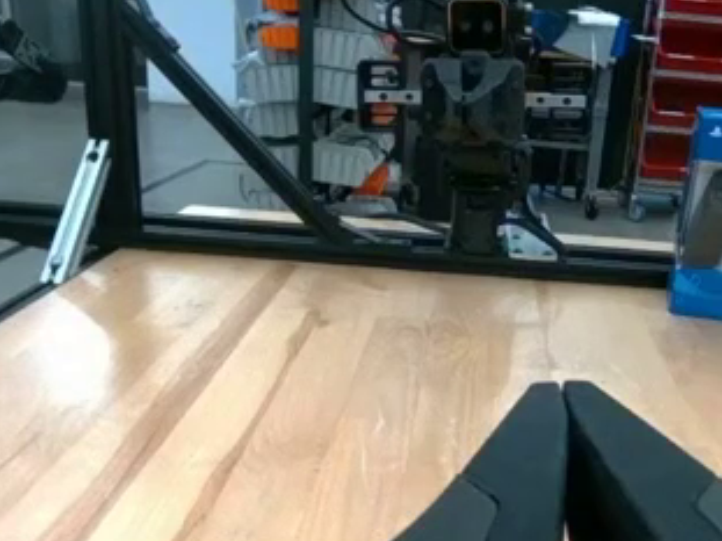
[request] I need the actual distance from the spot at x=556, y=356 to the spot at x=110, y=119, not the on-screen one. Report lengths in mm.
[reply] 470
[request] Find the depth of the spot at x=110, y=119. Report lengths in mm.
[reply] 748
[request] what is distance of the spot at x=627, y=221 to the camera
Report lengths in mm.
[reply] 3574
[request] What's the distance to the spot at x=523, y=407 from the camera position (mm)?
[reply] 93
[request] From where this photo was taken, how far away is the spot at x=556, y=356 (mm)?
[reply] 559
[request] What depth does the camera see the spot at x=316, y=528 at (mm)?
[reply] 373
